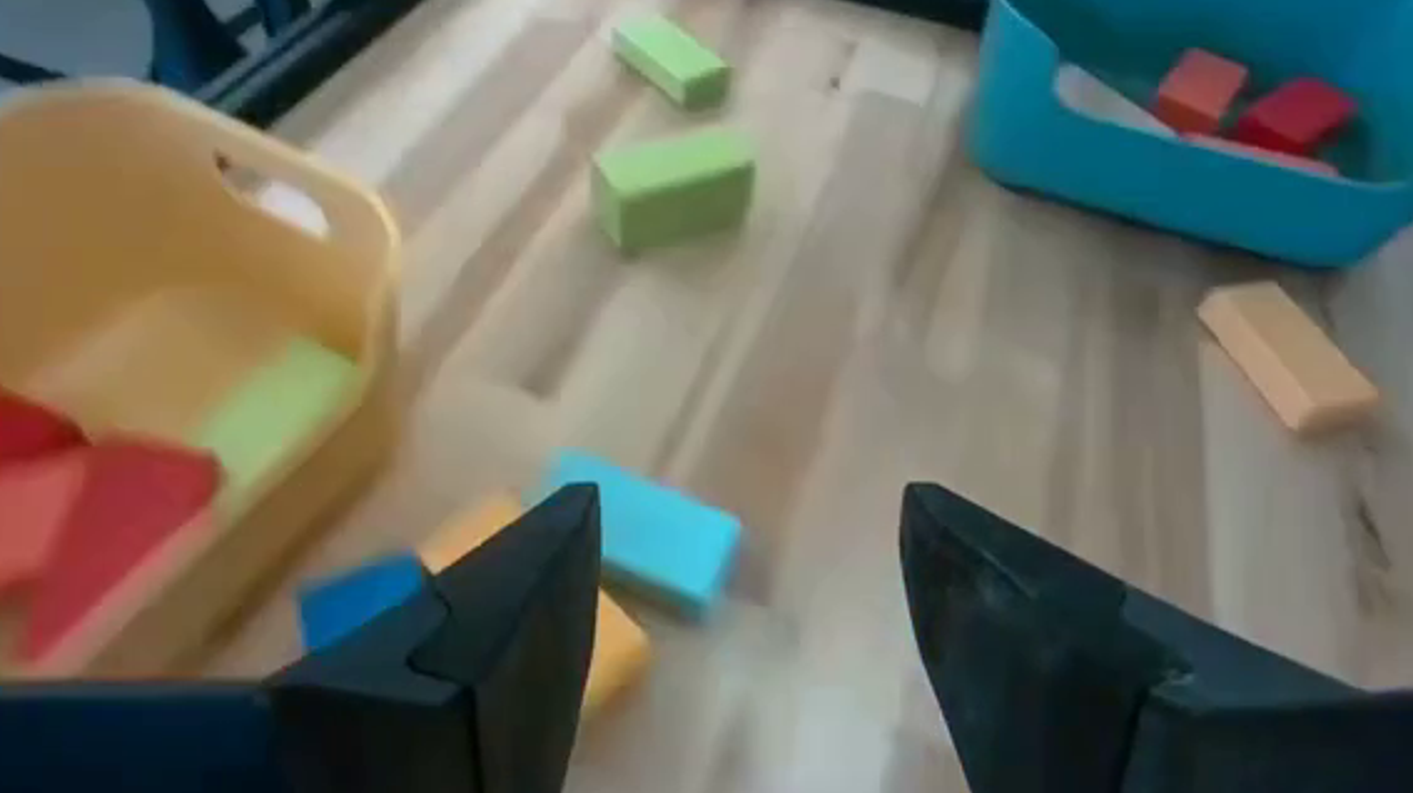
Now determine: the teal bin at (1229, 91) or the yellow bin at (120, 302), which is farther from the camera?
the teal bin
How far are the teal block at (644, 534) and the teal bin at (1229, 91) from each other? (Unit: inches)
14.2 in
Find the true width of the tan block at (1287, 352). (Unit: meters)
0.035 m
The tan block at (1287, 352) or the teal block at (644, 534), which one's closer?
the teal block
